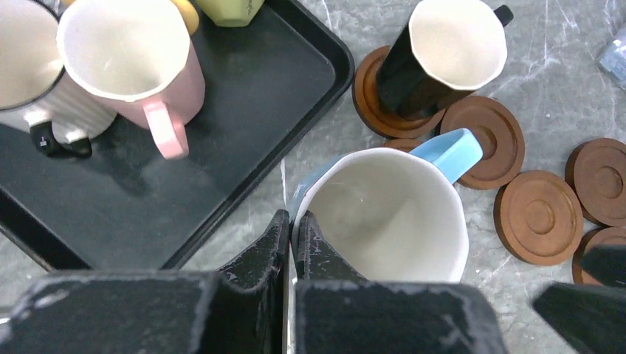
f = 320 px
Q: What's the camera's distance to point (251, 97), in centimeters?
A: 33.5
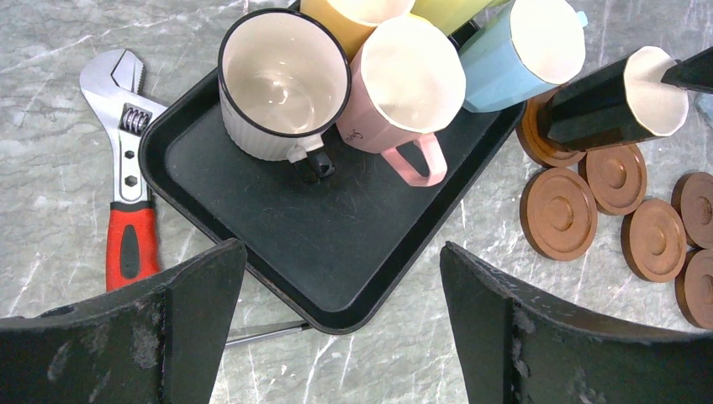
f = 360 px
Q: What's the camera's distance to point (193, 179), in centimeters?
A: 30.4
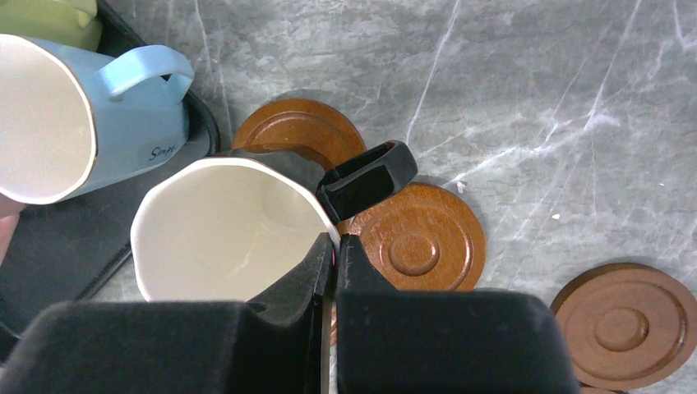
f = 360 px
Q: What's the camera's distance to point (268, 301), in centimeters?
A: 7.7
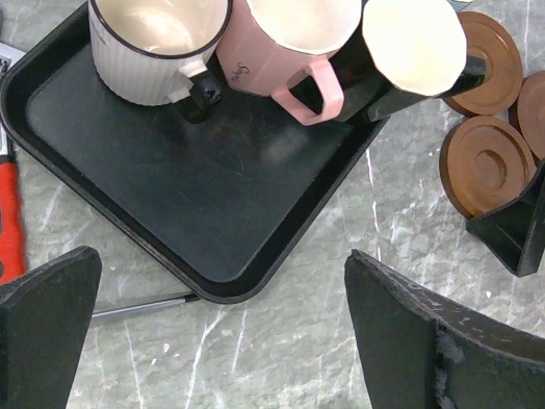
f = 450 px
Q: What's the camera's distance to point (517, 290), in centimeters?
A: 45.9
